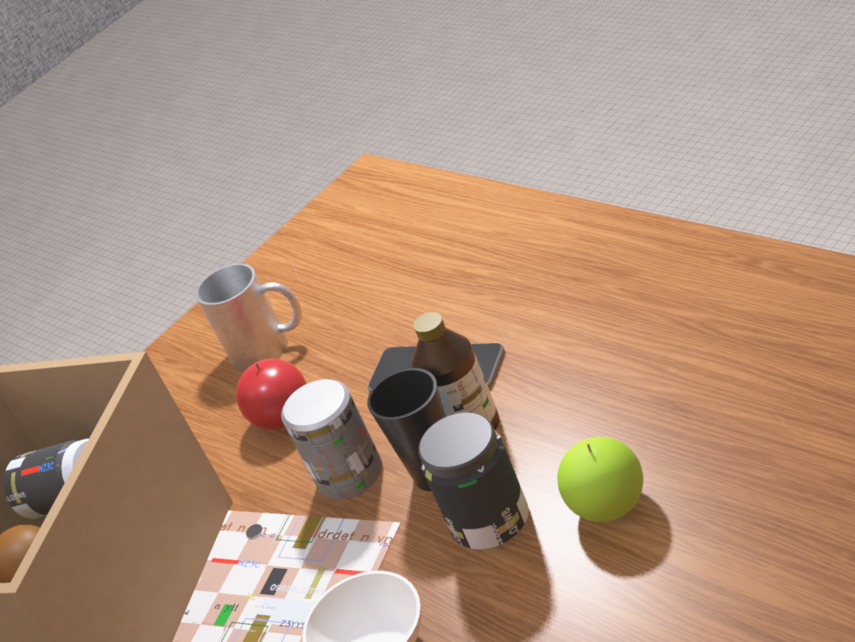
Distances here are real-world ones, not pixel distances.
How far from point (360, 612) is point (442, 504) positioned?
127 millimetres

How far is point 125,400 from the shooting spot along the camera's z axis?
1376 millimetres

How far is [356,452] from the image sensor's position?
146.1 centimetres

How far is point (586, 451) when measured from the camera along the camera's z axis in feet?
4.351

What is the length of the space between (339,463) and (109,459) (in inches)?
9.37

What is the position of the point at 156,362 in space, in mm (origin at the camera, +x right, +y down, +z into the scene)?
(-341, 51, 1798)

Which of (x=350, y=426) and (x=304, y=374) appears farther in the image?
(x=304, y=374)

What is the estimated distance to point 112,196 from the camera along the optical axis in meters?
3.949

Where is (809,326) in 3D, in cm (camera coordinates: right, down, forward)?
(39.2, 0.5, 146.9)

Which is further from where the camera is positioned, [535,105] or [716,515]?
[535,105]

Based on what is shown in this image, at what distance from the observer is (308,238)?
1.906 meters

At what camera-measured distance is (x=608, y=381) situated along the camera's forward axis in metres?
1.502

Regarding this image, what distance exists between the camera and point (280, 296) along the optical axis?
5.978 ft

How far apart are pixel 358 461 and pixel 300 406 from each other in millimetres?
82

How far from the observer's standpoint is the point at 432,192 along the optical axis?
6.219ft

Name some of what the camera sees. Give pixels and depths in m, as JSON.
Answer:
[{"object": "jar", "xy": [473, 481], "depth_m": 1.314}, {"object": "bottle", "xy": [452, 368], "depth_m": 1.434}]

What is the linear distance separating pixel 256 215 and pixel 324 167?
0.739 feet

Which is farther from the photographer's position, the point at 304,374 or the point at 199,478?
the point at 304,374
